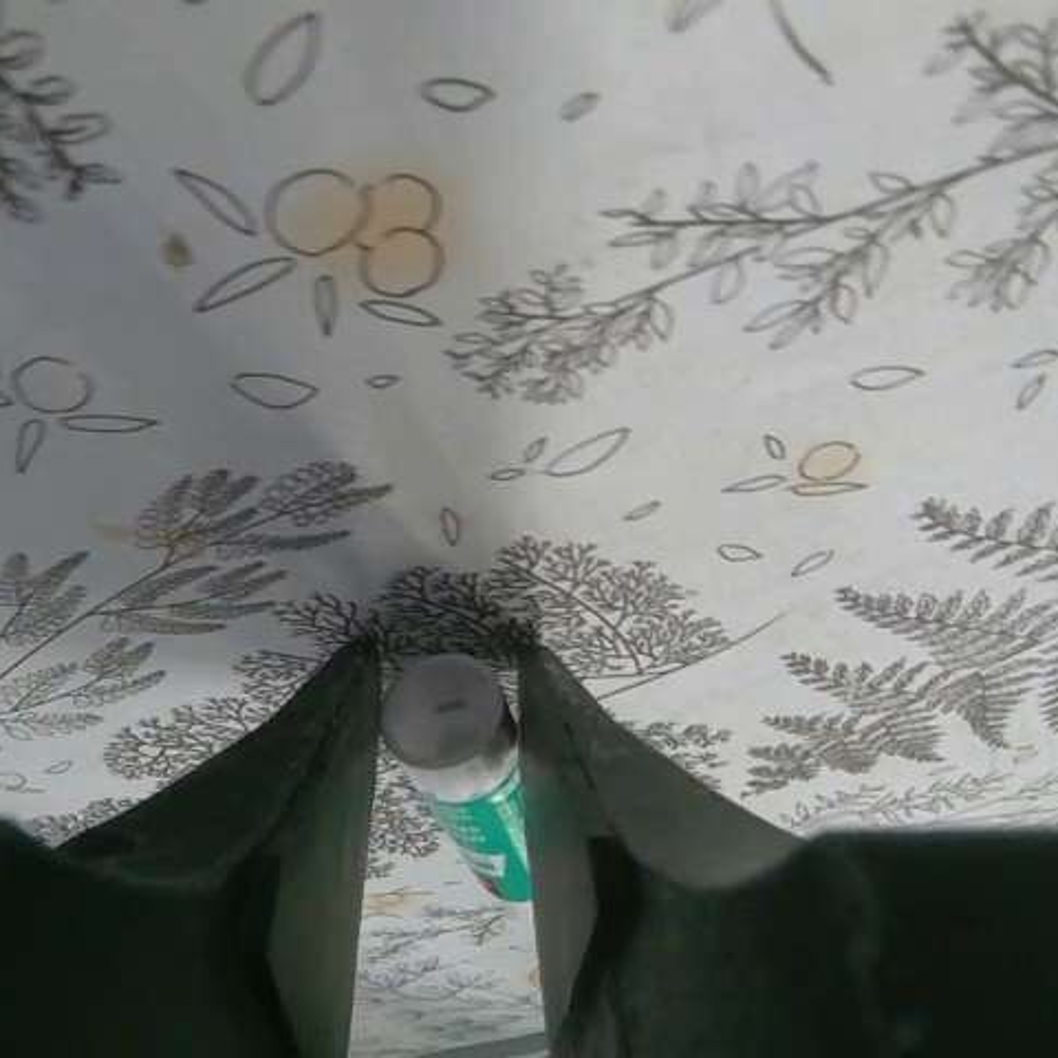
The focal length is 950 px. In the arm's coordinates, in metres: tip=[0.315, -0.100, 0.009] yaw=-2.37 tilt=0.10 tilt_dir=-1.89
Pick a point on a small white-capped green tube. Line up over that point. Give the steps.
Small white-capped green tube: pixel (446, 721)
Going straight down, the gripper lands at: (446, 658)
Gap right in the image ≈ -0.001 m
Gap up in the image ≈ 0.003 m
Image right, in the arm's axes = (cos(yaw), sin(yaw)) = (cos(-2.37), sin(-2.37)) = (-0.717, -0.697)
Image up, in the arm's axes = (-sin(yaw), cos(yaw)) = (0.697, -0.717)
Move = gap right * image right + gap up * image up = -0.001 * (-0.717, -0.697) + 0.003 * (0.697, -0.717) = (0.003, -0.001) m
Target = tip + move = (0.315, -0.100) + (0.003, -0.001) = (0.318, -0.101) m
Distance to move = sqrt(0.003^2 + (-0.001)^2) = 0.003 m
Lined up before the move (within 0.02 m)? 0.003 < 0.02, so yes
